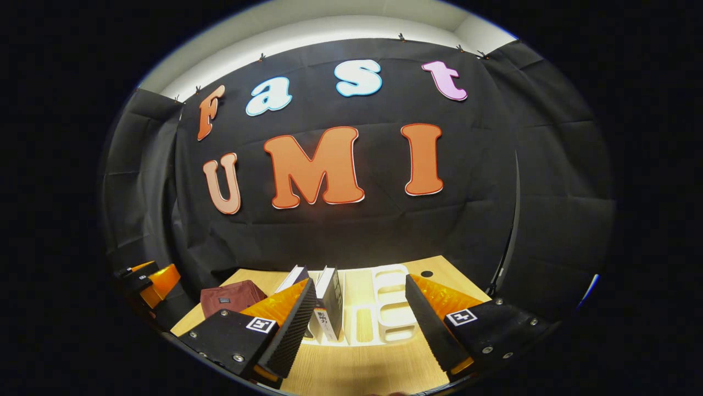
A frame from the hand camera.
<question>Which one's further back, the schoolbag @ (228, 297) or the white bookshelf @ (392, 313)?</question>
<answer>schoolbag</answer>
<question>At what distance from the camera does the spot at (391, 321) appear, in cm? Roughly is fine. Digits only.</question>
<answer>31</answer>
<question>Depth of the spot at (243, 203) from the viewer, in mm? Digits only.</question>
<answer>655</answer>
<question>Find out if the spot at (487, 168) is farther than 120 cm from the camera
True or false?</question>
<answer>false</answer>
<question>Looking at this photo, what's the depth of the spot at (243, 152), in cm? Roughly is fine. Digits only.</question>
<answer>60</answer>
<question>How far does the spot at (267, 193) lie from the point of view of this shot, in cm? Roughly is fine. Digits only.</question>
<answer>64</answer>
